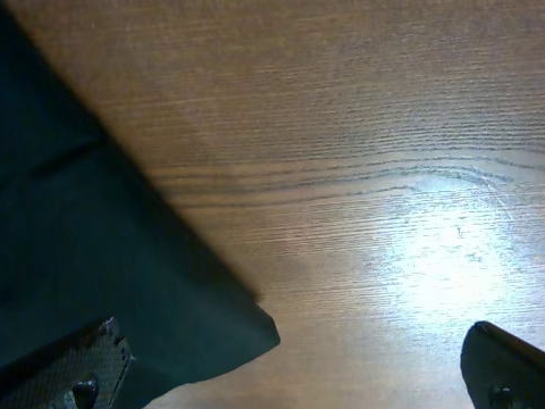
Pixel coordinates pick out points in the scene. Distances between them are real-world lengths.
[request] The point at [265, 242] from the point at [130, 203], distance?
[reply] The vector from the point at [265, 242] to the point at [130, 203] has a length of 8.9 centimeters.
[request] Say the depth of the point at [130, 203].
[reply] Measured from the camera, the point at [130, 203] is 23.3 centimeters away.
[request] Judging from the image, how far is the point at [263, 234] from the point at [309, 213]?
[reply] A straight line from the point at [263, 234] to the point at [309, 213] would be 3.4 centimeters long.
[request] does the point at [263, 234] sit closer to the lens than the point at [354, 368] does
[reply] yes
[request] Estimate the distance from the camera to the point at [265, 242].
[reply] The depth of the point at [265, 242] is 25.0 centimeters.
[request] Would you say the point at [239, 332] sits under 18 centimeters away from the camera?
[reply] no
